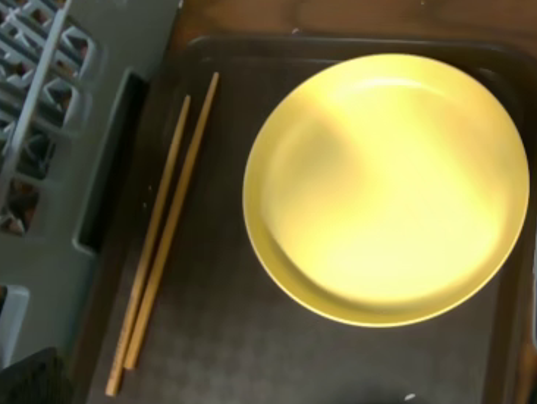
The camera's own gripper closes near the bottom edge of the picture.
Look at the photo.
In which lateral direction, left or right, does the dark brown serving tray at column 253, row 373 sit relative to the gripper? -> left
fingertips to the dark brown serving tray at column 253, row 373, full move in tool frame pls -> 33 mm left, then 160 mm down, then 179 mm forward.
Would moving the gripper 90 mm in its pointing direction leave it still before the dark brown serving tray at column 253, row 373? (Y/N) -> Y.
